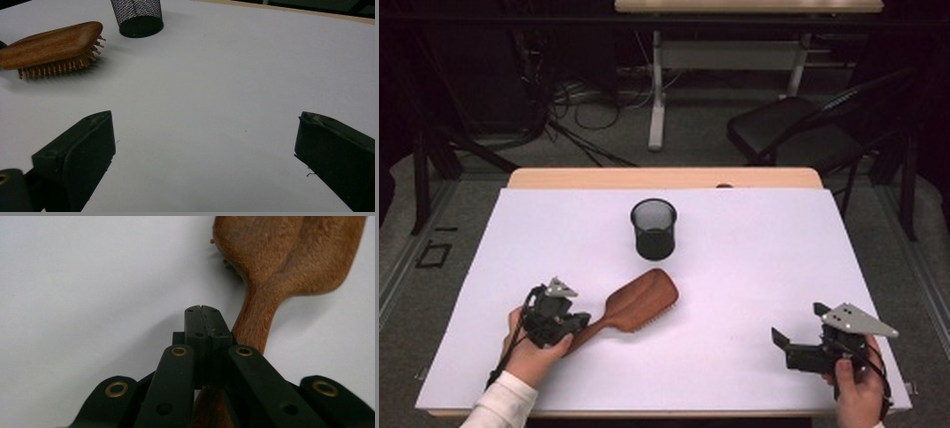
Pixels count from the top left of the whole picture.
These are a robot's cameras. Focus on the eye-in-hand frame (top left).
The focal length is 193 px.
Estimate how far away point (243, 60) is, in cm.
26.9
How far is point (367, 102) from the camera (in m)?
0.20
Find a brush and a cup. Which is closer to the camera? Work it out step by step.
Brush: at (53, 47), depth ≈ 23.6 cm
Cup: at (136, 16), depth ≈ 31.0 cm
Depths: 23.6 < 31.0
Answer: brush
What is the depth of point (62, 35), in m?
0.24
